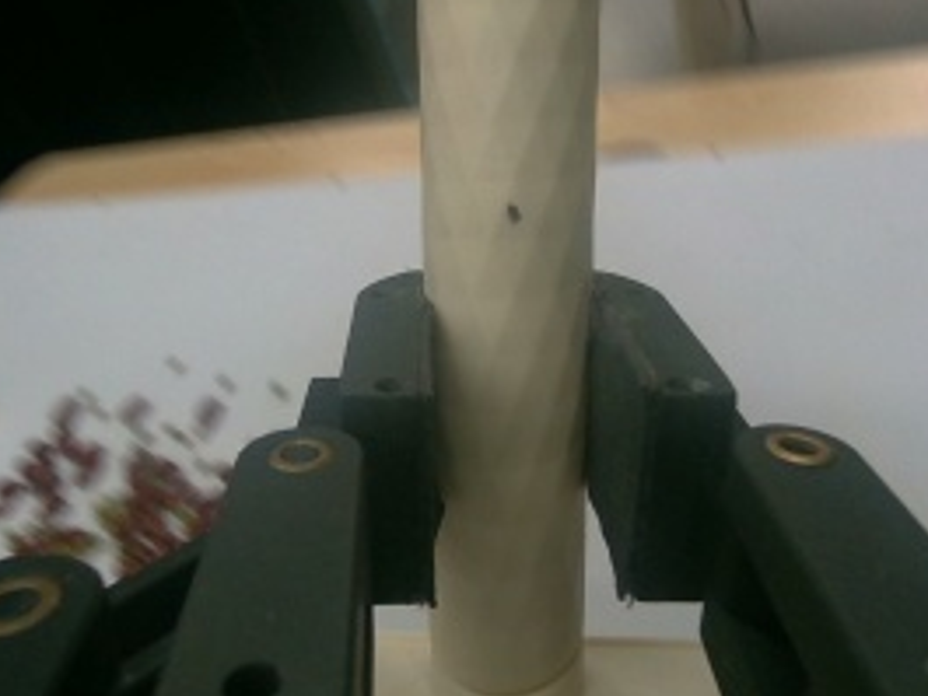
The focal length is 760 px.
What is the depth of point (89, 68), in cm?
119.6
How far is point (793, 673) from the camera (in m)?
0.07
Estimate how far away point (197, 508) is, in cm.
27.6
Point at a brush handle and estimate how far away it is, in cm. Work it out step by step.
Location: (506, 278)
Endpoints: (435, 311), (586, 311)
Apparent span = 586 − 435 = 151 px
True span ≈ 1.8 cm
Distance = focal length × true span / apparent span = 760 × 1.8 / 151 = 9.1 cm
